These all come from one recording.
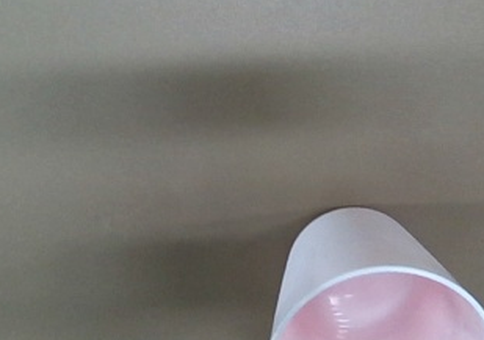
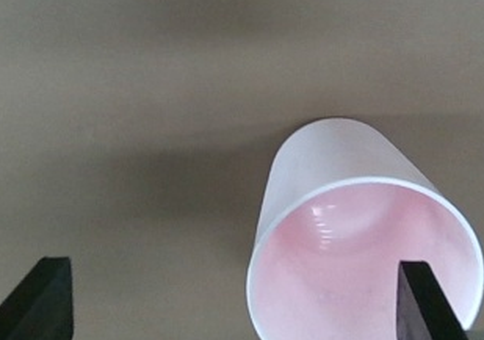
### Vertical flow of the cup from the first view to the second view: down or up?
up

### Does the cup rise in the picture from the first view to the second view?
yes

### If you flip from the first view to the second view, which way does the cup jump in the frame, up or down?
up

